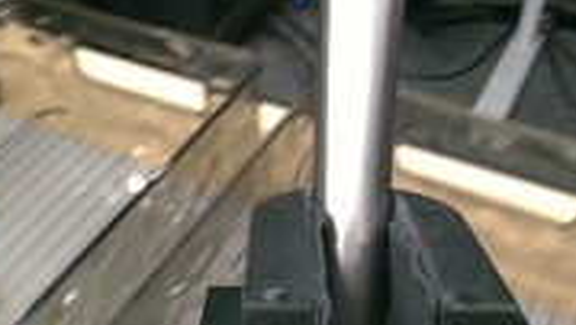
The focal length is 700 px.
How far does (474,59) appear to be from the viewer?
1.569 meters

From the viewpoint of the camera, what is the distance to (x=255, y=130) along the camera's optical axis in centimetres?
32.5

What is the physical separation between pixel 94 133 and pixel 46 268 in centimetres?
9.4

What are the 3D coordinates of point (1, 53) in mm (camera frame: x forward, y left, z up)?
(383, 157, 60)

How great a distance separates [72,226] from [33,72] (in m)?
0.100

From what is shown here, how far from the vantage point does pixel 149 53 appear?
1.127 feet

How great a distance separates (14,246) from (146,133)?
0.296 ft

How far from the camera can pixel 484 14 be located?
1.688m

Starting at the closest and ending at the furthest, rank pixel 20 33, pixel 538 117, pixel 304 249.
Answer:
1. pixel 304 249
2. pixel 20 33
3. pixel 538 117

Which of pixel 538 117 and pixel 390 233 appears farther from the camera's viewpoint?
pixel 538 117

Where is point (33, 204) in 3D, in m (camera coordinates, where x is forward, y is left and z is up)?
(0.354, 0.129, -0.022)

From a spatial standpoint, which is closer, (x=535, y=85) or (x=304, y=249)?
(x=304, y=249)

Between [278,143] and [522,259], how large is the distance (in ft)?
0.397

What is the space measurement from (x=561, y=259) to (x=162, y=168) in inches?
6.86

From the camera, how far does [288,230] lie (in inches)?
3.45

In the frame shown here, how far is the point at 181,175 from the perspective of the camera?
0.275 m

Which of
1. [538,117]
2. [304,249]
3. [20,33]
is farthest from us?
[538,117]

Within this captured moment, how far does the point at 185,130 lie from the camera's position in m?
0.366

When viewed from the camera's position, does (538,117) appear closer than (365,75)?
No

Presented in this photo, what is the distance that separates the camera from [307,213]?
0.300 feet

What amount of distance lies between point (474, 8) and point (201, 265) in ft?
5.194

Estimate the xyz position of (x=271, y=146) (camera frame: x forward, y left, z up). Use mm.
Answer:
(283, 7, 6)

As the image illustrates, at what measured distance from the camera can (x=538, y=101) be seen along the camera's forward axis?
1458 mm
